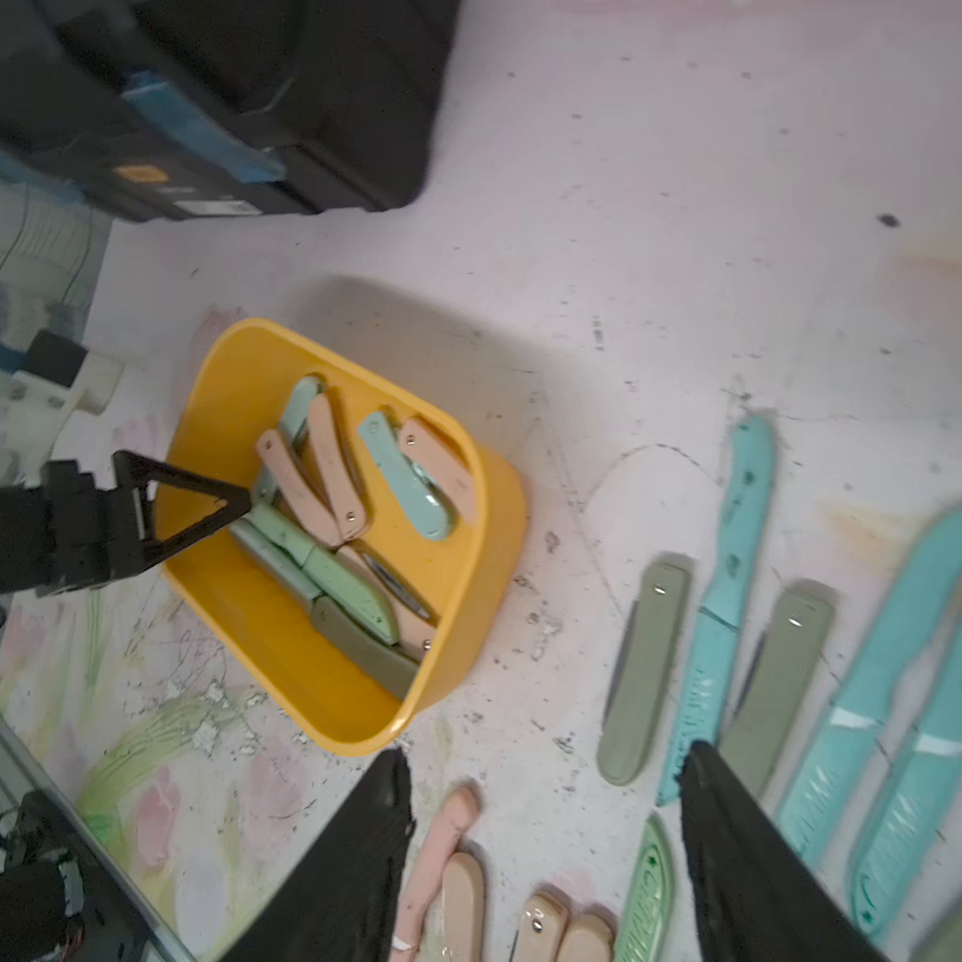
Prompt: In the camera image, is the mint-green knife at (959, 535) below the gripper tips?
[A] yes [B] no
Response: B

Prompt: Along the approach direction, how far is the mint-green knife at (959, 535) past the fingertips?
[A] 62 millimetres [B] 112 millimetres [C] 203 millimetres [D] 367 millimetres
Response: B

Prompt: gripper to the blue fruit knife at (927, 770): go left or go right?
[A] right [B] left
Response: A

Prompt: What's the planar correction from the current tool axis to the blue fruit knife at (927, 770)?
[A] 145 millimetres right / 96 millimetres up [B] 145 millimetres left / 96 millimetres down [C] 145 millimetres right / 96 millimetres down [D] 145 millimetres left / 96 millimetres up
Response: C

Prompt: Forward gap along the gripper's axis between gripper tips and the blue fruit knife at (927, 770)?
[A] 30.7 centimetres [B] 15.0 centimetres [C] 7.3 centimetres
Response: C

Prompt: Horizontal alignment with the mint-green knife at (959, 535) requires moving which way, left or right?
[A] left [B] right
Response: B

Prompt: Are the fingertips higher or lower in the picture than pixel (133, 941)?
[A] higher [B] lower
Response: A

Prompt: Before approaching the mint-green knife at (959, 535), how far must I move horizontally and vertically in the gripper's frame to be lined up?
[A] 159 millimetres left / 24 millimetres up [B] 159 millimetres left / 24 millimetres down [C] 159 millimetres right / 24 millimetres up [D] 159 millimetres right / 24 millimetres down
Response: D

